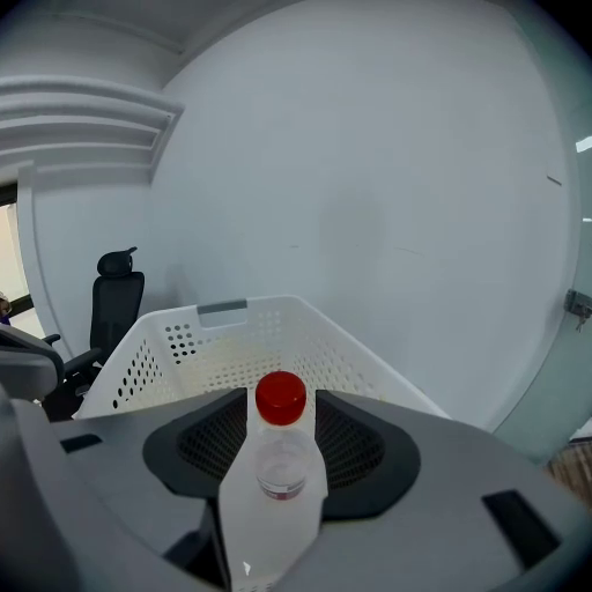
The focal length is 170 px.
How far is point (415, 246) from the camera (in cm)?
48.9
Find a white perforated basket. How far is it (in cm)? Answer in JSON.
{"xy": [215, 347], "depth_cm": 28.5}
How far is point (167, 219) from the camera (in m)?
1.142
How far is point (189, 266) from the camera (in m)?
1.150
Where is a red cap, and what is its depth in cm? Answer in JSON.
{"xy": [280, 396], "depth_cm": 8.2}
